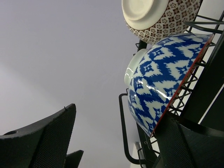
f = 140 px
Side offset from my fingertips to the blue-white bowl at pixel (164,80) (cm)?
3.7 right
